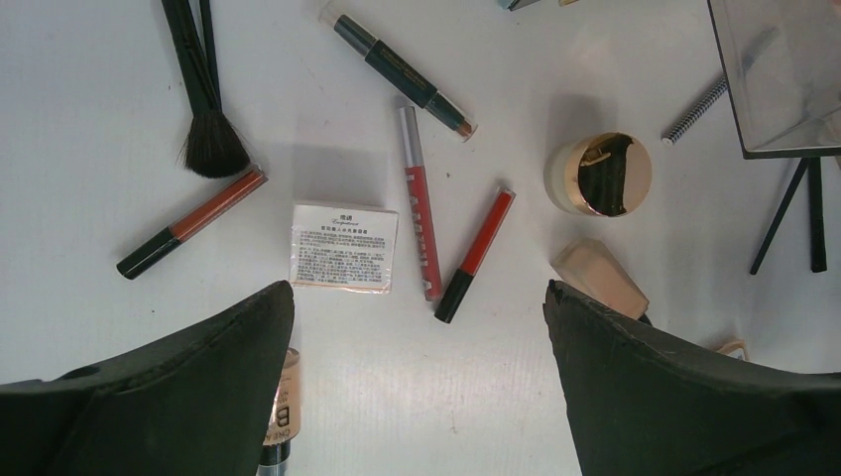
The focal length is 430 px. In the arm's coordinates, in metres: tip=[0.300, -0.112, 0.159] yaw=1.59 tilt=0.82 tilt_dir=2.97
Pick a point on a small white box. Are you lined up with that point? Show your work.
Small white box: pixel (342, 235)
Where the gripper would land if lowered vertically: (385, 258)
Offset right in the image ≈ -0.024 m
Offset up in the image ≈ 0.013 m
Image right, in the arm's axes = (cos(yaw), sin(yaw)) = (cos(1.59), sin(1.59)) = (-0.019, 1.000)
Image up, in the arm's axes = (-sin(yaw), cos(yaw)) = (-1.000, -0.019)
Move = offset right * image right + offset up * image up = -0.024 * (-0.019, 1.000) + 0.013 * (-1.000, -0.019) = (-0.013, -0.024) m
New position = tip + move = (0.300, -0.112) + (-0.013, -0.024) = (0.287, -0.136) m
Distance to move = sqrt((-0.013)^2 + (-0.024)^2) = 0.027 m
Lined up (within 0.02 m)? 0.027 >= 0.02, so no
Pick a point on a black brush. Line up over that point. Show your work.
Black brush: pixel (217, 159)
Where the gripper would land if lowered vertically: (385, 258)
Offset right in the image ≈ -0.097 m
Offset up in the image ≈ 0.058 m
Image right, in the arm's axes = (cos(yaw), sin(yaw)) = (cos(1.59), sin(1.59)) = (-0.019, 1.000)
Image up, in the arm's axes = (-sin(yaw), cos(yaw)) = (-1.000, -0.019)
Move = offset right * image right + offset up * image up = -0.097 * (-0.019, 1.000) + 0.058 * (-1.000, -0.019) = (-0.056, -0.098) m
New position = tip + move = (0.300, -0.112) + (-0.056, -0.098) = (0.244, -0.210) m
Distance to move = sqrt((-0.056)^2 + (-0.098)^2) = 0.113 m
Lined up before moving (within 0.02 m)? 0.113 >= 0.02, so no
